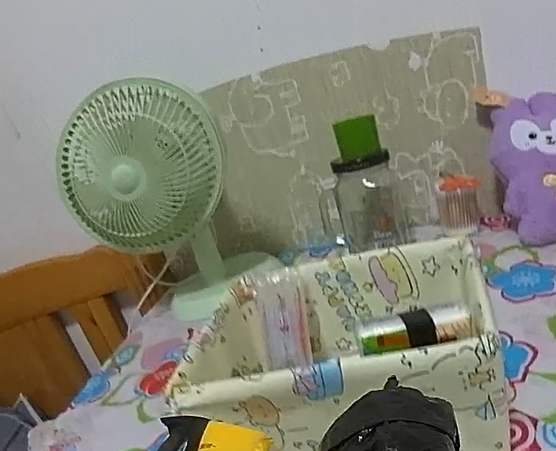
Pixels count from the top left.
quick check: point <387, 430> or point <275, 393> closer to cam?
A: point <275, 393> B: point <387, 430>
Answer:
B
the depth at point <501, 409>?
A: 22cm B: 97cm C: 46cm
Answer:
A
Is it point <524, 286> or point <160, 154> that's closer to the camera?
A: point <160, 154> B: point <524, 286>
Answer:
B
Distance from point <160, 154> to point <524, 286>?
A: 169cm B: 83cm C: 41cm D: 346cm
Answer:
C
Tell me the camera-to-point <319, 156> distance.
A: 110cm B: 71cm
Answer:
B
